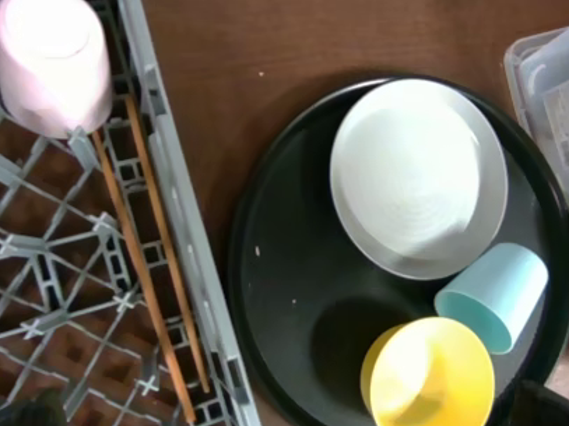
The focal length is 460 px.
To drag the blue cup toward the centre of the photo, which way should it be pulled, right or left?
left
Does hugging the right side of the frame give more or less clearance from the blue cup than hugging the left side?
less
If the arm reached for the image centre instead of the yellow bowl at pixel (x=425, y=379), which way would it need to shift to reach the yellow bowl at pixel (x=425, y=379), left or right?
right
